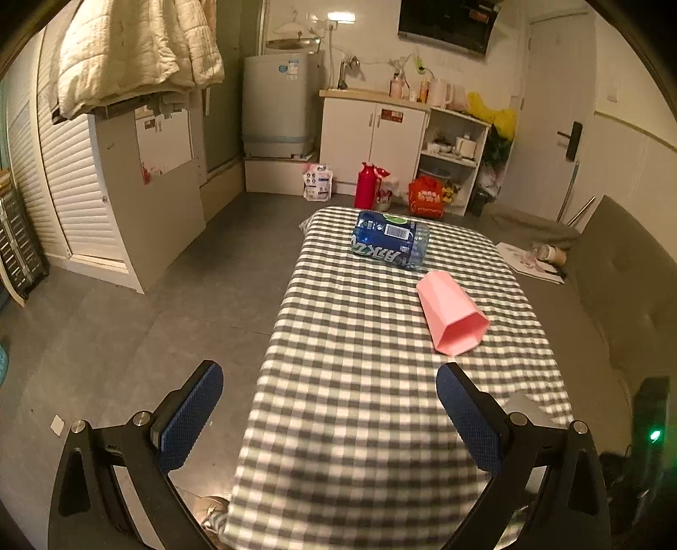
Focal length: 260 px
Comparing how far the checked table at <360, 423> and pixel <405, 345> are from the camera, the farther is pixel <405, 345>.
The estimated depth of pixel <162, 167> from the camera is 0.913m.
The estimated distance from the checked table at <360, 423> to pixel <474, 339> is 0.165m.
